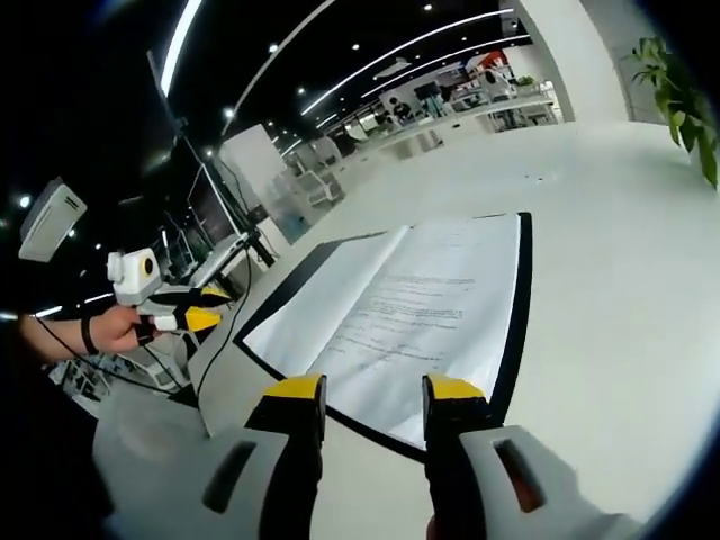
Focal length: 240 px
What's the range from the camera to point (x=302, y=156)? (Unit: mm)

It's 4482 mm away.

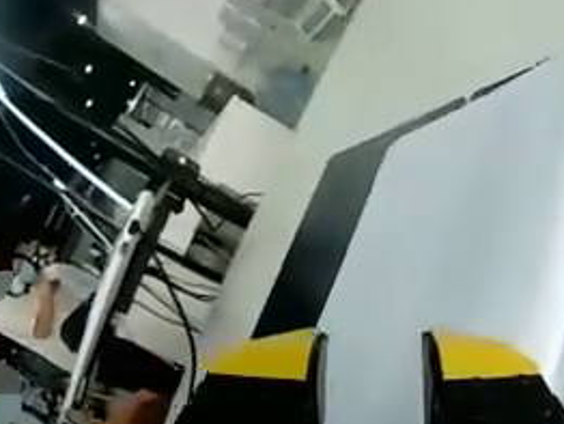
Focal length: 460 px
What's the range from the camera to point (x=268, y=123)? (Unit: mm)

It's 2016 mm away.

